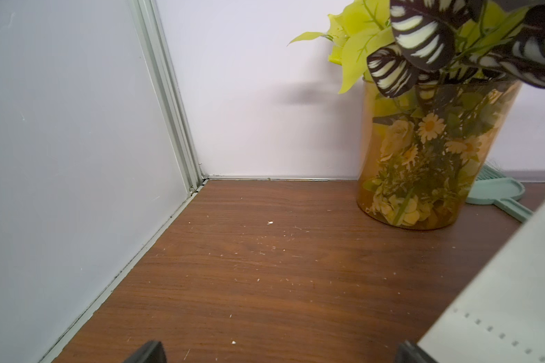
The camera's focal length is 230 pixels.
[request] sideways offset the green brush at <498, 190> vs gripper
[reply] 346 millimeters to the right
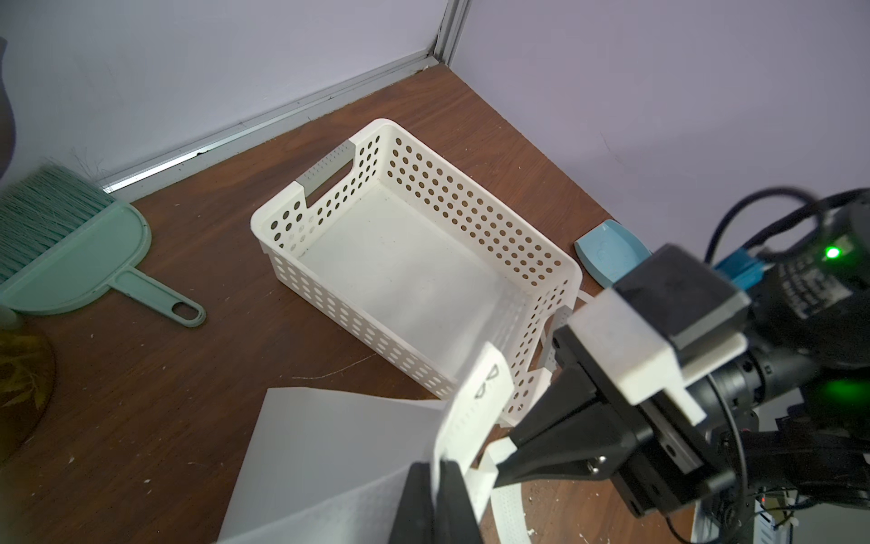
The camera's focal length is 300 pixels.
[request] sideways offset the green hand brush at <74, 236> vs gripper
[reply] 322 millimeters to the left
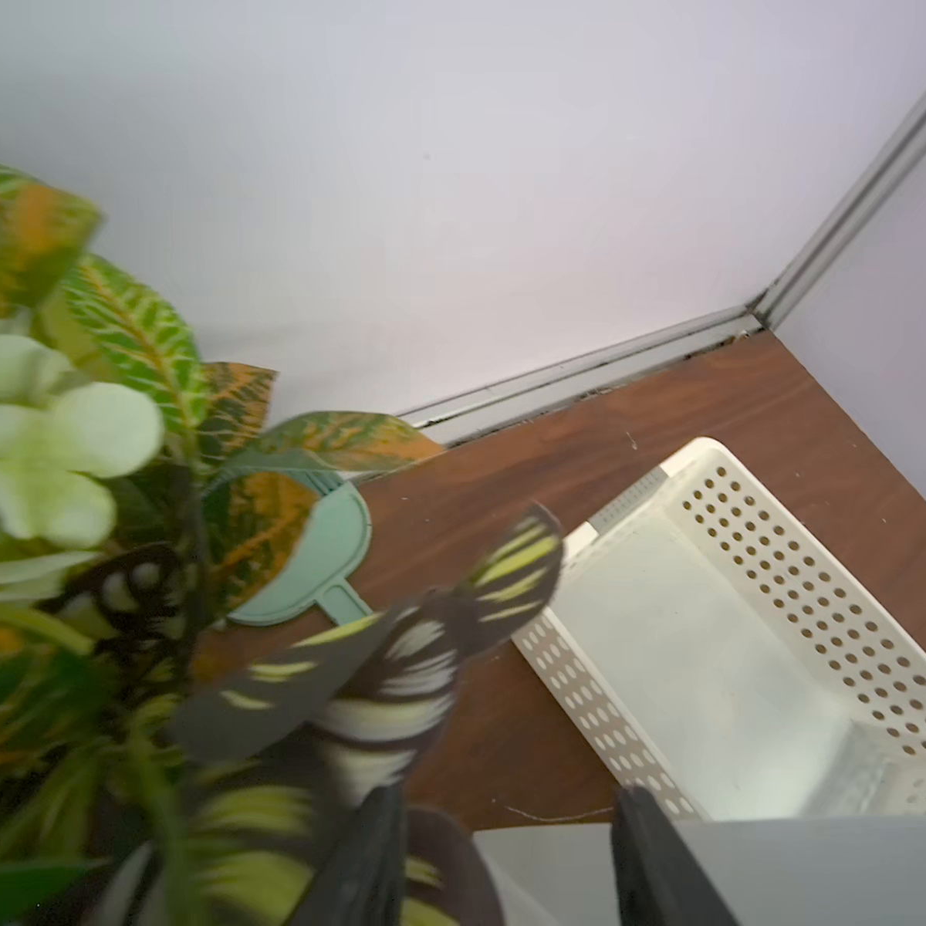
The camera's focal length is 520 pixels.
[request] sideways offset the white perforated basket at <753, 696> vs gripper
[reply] 188 millimeters to the right
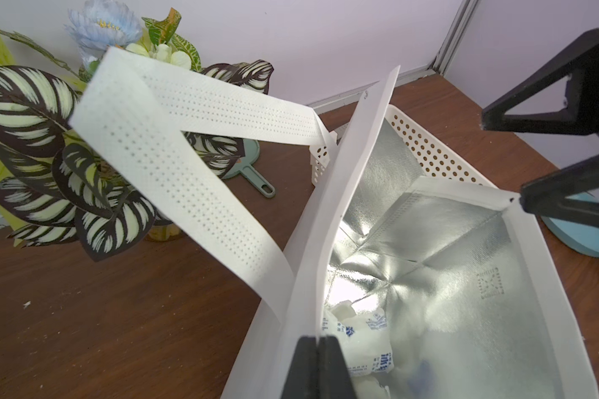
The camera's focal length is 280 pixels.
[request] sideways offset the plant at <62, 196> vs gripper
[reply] 182 millimeters to the left
